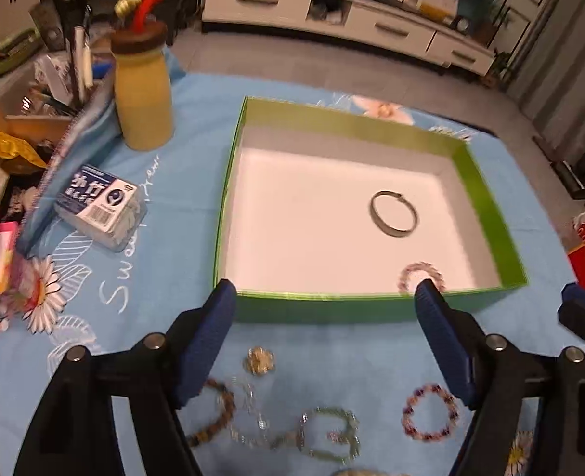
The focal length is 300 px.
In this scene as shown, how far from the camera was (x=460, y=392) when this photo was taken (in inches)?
2.59

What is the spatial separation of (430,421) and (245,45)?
1.74m

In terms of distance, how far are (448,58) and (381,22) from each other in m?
0.58

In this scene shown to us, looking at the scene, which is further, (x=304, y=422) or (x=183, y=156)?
(x=183, y=156)

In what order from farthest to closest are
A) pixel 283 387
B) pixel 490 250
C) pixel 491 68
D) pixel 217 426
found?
pixel 491 68
pixel 490 250
pixel 283 387
pixel 217 426

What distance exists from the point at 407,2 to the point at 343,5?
1.639 feet

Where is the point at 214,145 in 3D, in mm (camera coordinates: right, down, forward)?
(-94, -107, 330)

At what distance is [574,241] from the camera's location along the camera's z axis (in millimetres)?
827

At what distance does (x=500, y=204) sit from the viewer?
37.8 centimetres

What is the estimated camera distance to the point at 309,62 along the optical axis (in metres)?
1.39

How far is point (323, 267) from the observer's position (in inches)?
10.74

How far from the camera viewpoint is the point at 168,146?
31.6 centimetres

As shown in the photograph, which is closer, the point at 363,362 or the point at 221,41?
the point at 363,362

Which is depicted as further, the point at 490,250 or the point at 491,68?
the point at 491,68

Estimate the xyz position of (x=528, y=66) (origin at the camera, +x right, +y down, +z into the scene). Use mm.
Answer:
(2037, -1448, 1626)

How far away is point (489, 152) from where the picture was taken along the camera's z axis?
456mm

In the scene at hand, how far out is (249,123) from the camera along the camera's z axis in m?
0.30

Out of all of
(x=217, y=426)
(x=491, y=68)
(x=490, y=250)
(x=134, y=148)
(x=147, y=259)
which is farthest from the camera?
(x=491, y=68)

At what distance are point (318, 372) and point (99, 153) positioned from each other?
12.26 inches

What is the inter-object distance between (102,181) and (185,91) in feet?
0.68

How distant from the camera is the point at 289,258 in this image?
27.1 cm

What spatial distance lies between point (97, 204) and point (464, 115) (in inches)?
74.32

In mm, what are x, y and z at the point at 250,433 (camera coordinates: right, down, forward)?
(-35, 149, 188)
